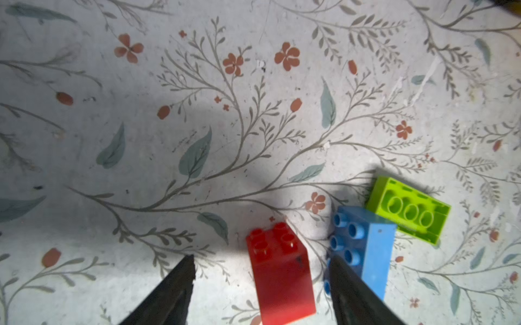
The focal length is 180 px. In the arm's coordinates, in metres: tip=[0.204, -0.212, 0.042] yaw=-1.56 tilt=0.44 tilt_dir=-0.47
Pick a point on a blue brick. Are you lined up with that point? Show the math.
Blue brick: pixel (366, 253)
Spot straight below the gripper: (260, 264)
Gap right in the image ≈ 0.064 m
Gap up in the image ≈ -0.002 m
Image right, in the arm's axes = (cos(yaw), sin(yaw)) = (cos(-1.56), sin(-1.56)) = (0.011, -1.000)
Image up, in the arm's axes = (-sin(yaw), cos(yaw)) = (1.000, 0.011)
Move = gap right × image right + gap up × image up = 0.064 × (0.011, -1.000) + (-0.002) × (1.000, 0.011) = (-0.001, -0.064) m
Target = tip + move = (0.204, -0.212) + (-0.001, -0.064) = (0.203, -0.276) m
Length of the move = √((-0.001)² + (-0.064)²) = 0.064 m
Lined up (within 0.02 m)? 0.064 ≥ 0.02, so no
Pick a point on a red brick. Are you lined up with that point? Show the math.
Red brick: pixel (279, 270)
Spot straight below the gripper: (260, 264)
Gap right in the image ≈ 0.011 m
Gap up in the image ≈ -0.004 m
Image right, in the arm's axes = (cos(yaw), sin(yaw)) = (cos(-1.56), sin(-1.56)) = (0.011, -1.000)
Image up, in the arm's axes = (-sin(yaw), cos(yaw)) = (1.000, 0.011)
Move = gap right × image right + gap up × image up = 0.011 × (0.011, -1.000) + (-0.004) × (1.000, 0.011) = (-0.004, -0.011) m
Target = tip + move = (0.204, -0.212) + (-0.004, -0.011) = (0.200, -0.223) m
Length of the move = √((-0.004)² + (-0.011)²) = 0.012 m
Lined up (within 0.02 m)? 0.012 < 0.02, so yes
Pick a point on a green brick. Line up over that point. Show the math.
Green brick: pixel (409, 209)
Spot straight below the gripper: (260, 264)
Gap right in the image ≈ 0.121 m
Gap up in the image ≈ 0.012 m
Image right, in the arm's axes = (cos(yaw), sin(yaw)) = (cos(-1.56), sin(-1.56)) = (0.011, -1.000)
Image up, in the arm's axes = (-sin(yaw), cos(yaw)) = (1.000, 0.011)
Move = gap right × image right + gap up × image up = 0.121 × (0.011, -1.000) + 0.012 × (1.000, 0.011) = (0.013, -0.121) m
Target = tip + move = (0.204, -0.212) + (0.013, -0.121) = (0.217, -0.333) m
Length of the move = √(0.013² + (-0.121)²) = 0.122 m
Lined up already (within 0.02 m)? 0.122 ≥ 0.02, so no
